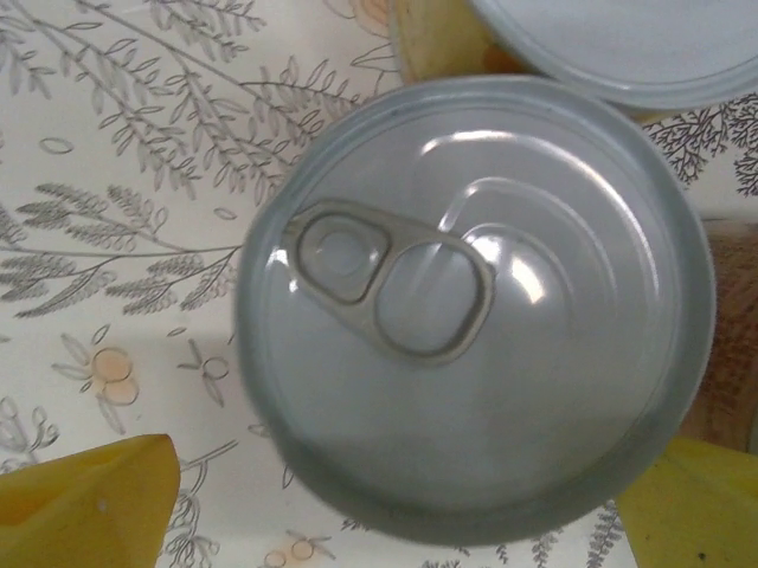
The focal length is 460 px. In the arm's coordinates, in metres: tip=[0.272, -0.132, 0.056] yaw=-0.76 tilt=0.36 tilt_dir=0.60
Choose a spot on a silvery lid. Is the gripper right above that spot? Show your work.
Silvery lid: at (475, 289)
Where the gripper would land: (391, 453)
Error right in the image ≈ 0.012 m
Error up in the image ≈ 0.036 m
Image right, in the arm's axes = (cos(yaw), sin(yaw)) = (cos(-0.76), sin(-0.76)) = (0.725, -0.689)
Image up, in the arm's axes = (-sin(yaw), cos(yaw)) = (0.689, 0.725)
Move = error right × image right + error up × image up = 0.012 × (0.725, -0.689) + 0.036 × (0.689, 0.725) = (0.034, 0.018) m
Target = tip + move = (0.272, -0.132) + (0.034, 0.018) = (0.306, -0.114) m
Distance to move = √(0.034² + 0.018²) = 0.038 m
Lined up (within 0.02 m)? 0.038 ≥ 0.02, so no
